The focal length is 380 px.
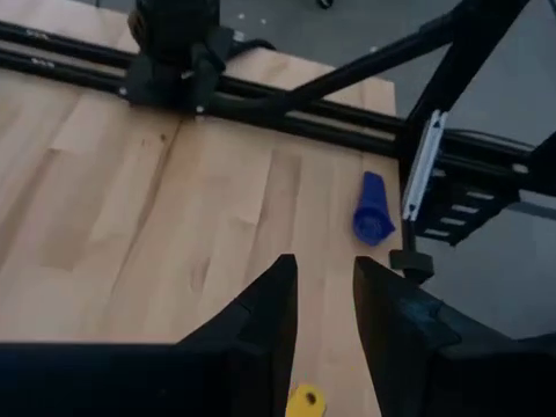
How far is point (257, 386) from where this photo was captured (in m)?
0.048

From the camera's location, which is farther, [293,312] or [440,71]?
[440,71]

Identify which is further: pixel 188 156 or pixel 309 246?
pixel 188 156

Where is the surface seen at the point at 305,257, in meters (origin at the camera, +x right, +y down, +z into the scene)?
(0.034, 0.061, 0.466)

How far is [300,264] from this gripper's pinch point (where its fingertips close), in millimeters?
354

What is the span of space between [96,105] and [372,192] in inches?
15.95

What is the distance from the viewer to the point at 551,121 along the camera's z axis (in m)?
2.141

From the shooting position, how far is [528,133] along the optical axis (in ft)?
6.680

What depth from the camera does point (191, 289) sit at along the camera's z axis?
0.421 meters

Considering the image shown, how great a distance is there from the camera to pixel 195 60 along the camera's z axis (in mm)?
526

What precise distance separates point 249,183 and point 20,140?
293 mm

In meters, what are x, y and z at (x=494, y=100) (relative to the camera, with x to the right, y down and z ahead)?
(1.279, -0.641, 2.144)

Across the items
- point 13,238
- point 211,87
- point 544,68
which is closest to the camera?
point 13,238

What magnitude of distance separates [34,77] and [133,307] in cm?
37.9

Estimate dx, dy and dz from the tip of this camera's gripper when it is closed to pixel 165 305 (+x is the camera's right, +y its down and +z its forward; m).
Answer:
(-0.137, 0.084, 0.299)

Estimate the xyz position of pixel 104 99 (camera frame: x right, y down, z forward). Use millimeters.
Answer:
(-246, -156, 548)

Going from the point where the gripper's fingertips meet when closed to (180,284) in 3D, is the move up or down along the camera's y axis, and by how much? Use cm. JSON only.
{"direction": "down", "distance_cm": 6.4}

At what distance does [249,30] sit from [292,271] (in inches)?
88.08

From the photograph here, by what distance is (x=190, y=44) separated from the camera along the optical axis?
1.629ft

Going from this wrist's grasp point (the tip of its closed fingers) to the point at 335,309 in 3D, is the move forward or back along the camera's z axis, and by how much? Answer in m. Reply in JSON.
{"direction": "forward", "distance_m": 0.326}

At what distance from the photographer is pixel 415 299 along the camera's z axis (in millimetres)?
77

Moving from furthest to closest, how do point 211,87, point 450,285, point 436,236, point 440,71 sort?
point 450,285
point 436,236
point 211,87
point 440,71

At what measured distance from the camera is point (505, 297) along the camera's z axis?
1419 millimetres

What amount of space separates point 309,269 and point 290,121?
23.4cm

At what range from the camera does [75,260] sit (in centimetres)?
41.9

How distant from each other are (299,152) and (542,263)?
59.40 inches

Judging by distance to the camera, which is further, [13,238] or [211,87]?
[211,87]
